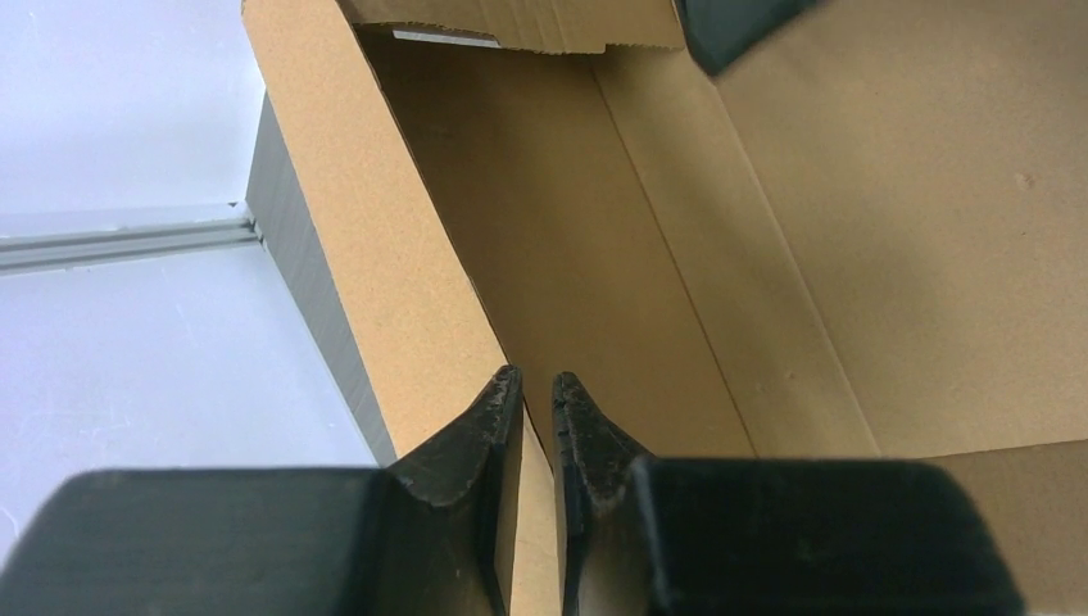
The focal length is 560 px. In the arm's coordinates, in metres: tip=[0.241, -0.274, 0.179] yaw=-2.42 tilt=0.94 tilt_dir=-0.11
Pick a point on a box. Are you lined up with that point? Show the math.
Box: at (773, 243)
Where the gripper would land if it went straight down: (770, 291)
Error right in the image: about -0.001 m
Error up in the image: about 0.023 m
Image right, in the arm's axes = (cos(yaw), sin(yaw)) = (cos(-2.42), sin(-2.42)) = (-0.751, -0.661)
Image up, in the arm's axes = (-sin(yaw), cos(yaw)) = (0.661, -0.751)
Move = error right * image right + error up * image up = -0.001 * (-0.751, -0.661) + 0.023 * (0.661, -0.751) = (0.016, -0.017) m
New position = tip + move = (0.241, -0.274) + (0.016, -0.017) = (0.257, -0.291) m
Distance to move = sqrt(0.016^2 + (-0.017)^2) = 0.023 m
Lined up (within 0.02 m)? 0.023 >= 0.02, so no
